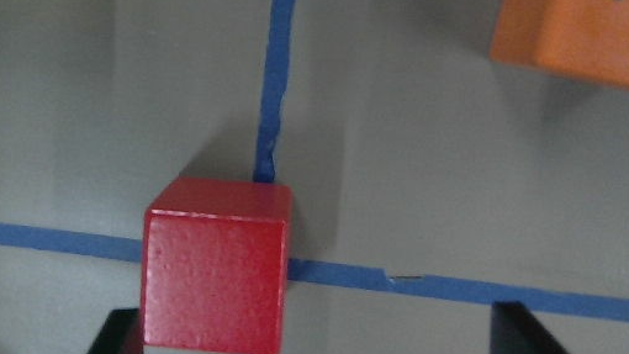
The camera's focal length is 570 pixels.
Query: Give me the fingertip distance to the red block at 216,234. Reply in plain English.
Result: From the fingertips, the distance to the red block at 216,234 comes to 47 mm.
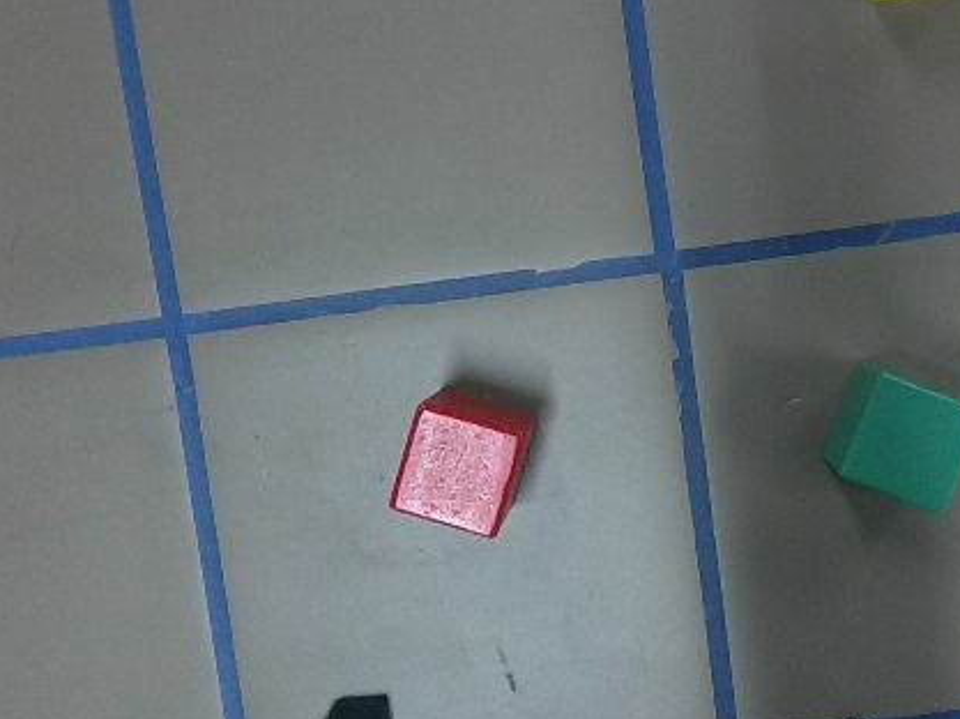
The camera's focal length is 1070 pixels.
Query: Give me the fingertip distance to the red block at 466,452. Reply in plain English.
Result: From the fingertips, the distance to the red block at 466,452 comes to 314 mm.
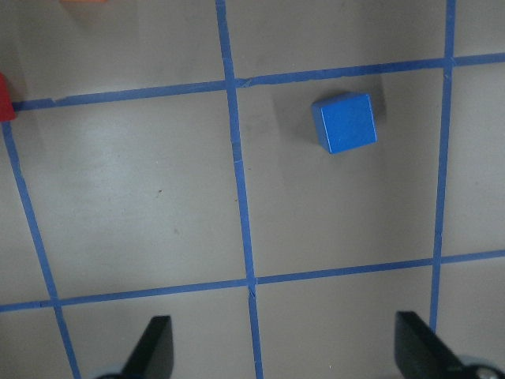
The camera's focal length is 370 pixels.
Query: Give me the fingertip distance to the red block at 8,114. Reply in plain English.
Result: From the fingertips, the distance to the red block at 8,114 comes to 371 mm.
